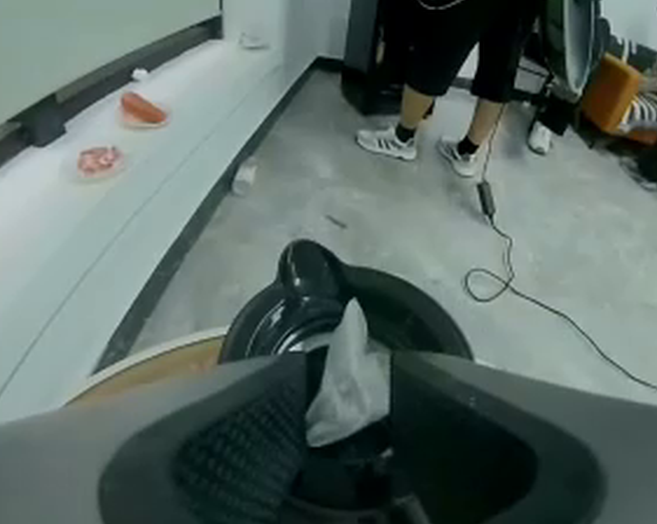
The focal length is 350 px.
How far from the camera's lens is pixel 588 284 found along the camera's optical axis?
3.520 feet

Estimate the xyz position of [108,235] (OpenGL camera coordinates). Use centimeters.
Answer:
(-41.4, 3.8, -61.3)

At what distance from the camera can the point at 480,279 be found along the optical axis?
1.052 m

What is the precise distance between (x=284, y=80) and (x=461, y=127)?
992 millimetres

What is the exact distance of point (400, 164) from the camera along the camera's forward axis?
142.1cm

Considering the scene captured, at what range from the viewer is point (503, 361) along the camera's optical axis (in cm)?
87.3

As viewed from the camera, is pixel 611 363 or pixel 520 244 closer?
pixel 611 363

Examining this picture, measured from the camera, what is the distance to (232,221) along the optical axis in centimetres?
109.3

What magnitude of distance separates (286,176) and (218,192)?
27.7 cm

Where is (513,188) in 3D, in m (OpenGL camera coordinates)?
(0.812, 0.302, -1.416)

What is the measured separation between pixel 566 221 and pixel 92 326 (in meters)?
1.618

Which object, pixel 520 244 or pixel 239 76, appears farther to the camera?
pixel 520 244

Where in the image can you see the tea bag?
(344,382)

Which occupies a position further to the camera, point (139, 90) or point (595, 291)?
point (595, 291)

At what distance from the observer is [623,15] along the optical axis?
1631mm

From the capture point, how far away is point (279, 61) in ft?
4.419

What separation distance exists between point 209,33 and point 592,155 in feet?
7.240

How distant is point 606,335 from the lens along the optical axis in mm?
939
